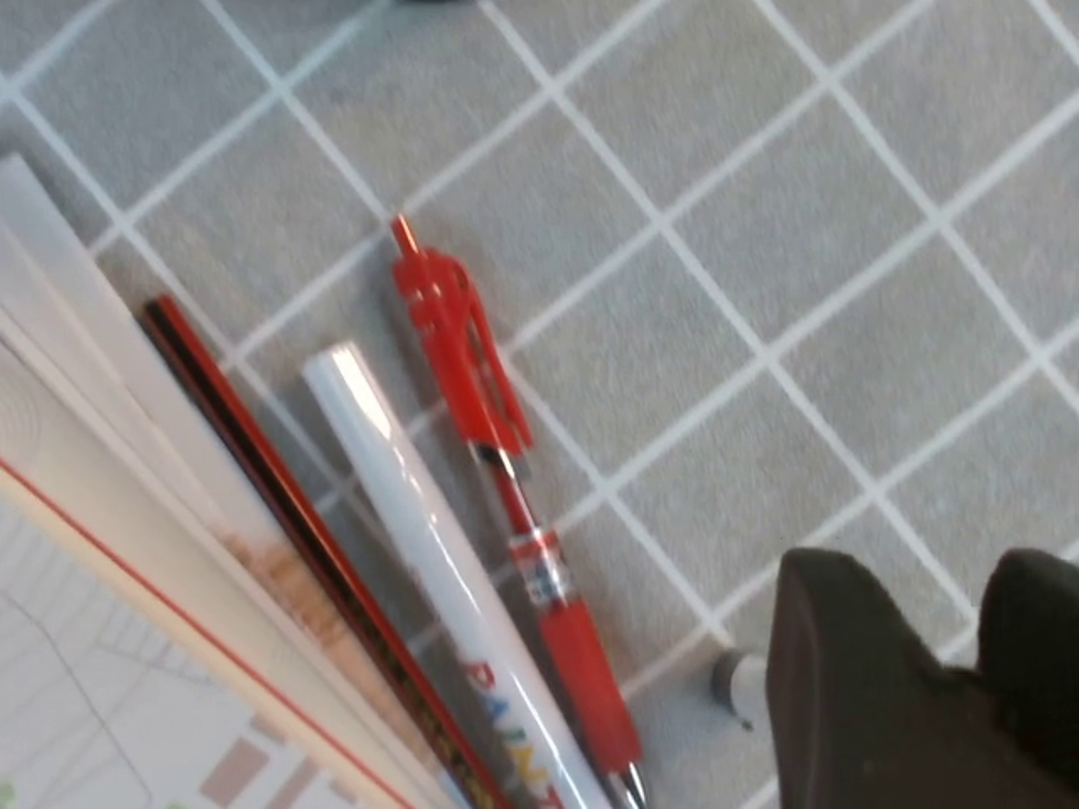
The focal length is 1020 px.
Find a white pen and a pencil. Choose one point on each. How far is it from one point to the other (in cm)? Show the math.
White pen: pixel (422, 506), depth ≈ 22.5 cm
Pencil: pixel (255, 447), depth ≈ 23.3 cm
Difference in the image plane ≈ 4.1 cm
Depth difference = 23.3 − 22.5 = 0.8 cm
Straight-line distance = √(difference in the image plane² + depth difference²) = √(4.1² + 0.8²) = 4.2 cm
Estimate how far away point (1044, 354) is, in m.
0.231
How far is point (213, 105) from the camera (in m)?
0.234
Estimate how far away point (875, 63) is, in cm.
22.9
